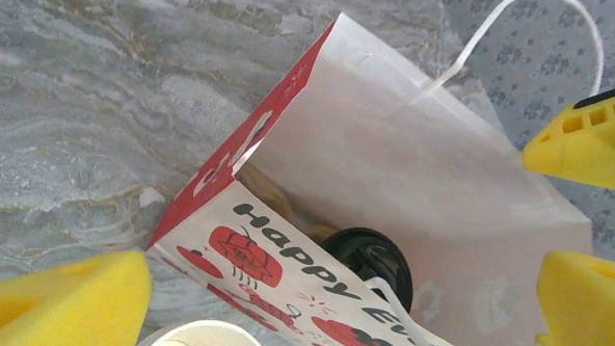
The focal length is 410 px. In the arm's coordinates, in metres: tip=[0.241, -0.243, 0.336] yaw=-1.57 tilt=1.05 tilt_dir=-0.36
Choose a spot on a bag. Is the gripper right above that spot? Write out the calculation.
Bag: at (366, 151)
Where the gripper would land: (138, 322)
Error right in the picture ≈ 0.108 m
Error up in the picture ≈ 0.113 m
Picture right, in the arm's axes = (cos(yaw), sin(yaw)) = (cos(-1.57), sin(-1.57)) = (0.001, -1.000)
Picture up, in the arm's axes = (-sin(yaw), cos(yaw)) = (1.000, 0.001)
Move = error right × picture right + error up × picture up = 0.108 × (0.001, -1.000) + 0.113 × (1.000, 0.001) = (0.113, -0.108) m
New position = tip + move = (0.241, -0.243) + (0.113, -0.108) = (0.354, -0.351) m
Distance to move = √(0.113² + (-0.108)²) = 0.156 m
Lined up (within 0.02 m)? 0.156 ≥ 0.02, so no
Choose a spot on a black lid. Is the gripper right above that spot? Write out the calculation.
Black lid: at (364, 249)
Where the gripper would land: (138, 322)
Error right in the picture ≈ 0.131 m
Error up in the picture ≈ 0.050 m
Picture right, in the arm's axes = (cos(yaw), sin(yaw)) = (cos(-1.57), sin(-1.57)) = (0.001, -1.000)
Picture up, in the arm's axes = (-sin(yaw), cos(yaw)) = (1.000, 0.001)
Move = error right × picture right + error up × picture up = 0.131 × (0.001, -1.000) + 0.050 × (1.000, 0.001) = (0.050, -0.131) m
New position = tip + move = (0.241, -0.243) + (0.050, -0.131) = (0.291, -0.374) m
Distance to move = √(0.050² + (-0.131)²) = 0.140 m
Lined up (within 0.02 m)? 0.140 ≥ 0.02, so no
